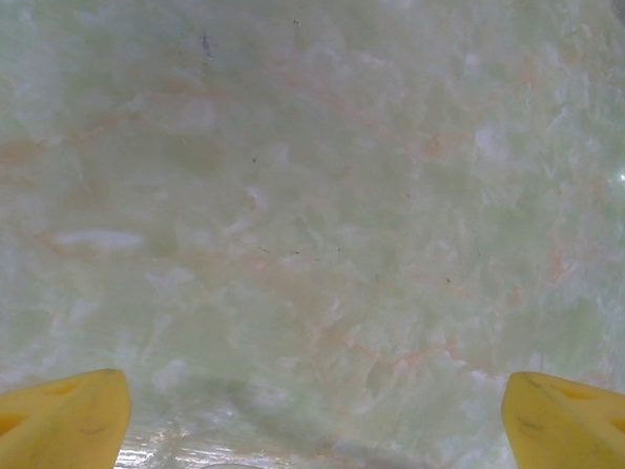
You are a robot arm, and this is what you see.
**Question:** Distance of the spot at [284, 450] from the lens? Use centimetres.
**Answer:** 20.0 centimetres.

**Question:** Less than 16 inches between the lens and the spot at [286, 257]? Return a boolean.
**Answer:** True

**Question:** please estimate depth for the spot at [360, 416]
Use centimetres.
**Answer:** 22.1 centimetres.

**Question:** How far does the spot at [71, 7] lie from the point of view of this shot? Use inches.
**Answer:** 5.8 inches.

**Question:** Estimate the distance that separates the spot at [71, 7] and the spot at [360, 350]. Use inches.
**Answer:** 7.7 inches.

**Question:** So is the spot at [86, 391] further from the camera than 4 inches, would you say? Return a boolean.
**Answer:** False

